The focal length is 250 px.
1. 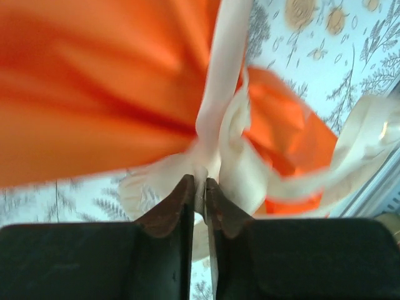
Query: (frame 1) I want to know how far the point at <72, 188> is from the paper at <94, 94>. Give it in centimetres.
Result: 9.5 cm
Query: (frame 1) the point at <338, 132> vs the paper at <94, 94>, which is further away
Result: The point at <338, 132>
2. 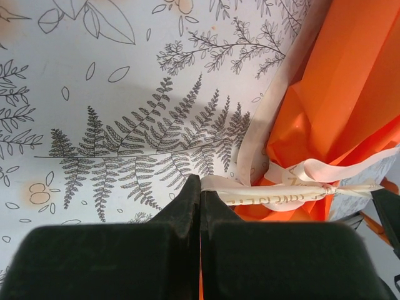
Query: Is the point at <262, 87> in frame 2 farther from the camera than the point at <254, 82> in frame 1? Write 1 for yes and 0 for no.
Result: 1
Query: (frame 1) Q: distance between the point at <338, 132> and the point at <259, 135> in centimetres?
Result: 15.3 cm
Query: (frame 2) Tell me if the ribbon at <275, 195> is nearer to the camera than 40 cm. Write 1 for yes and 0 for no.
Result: 1
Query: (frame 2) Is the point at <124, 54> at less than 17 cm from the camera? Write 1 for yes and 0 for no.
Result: 1
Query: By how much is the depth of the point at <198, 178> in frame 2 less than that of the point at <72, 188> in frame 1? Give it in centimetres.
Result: 5.9 cm
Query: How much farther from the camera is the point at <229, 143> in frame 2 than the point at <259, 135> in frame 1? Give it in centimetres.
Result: 4.5 cm
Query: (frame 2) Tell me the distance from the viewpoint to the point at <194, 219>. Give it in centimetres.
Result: 8.4 cm
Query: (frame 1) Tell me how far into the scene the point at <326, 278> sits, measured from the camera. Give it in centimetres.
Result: 2.9 cm
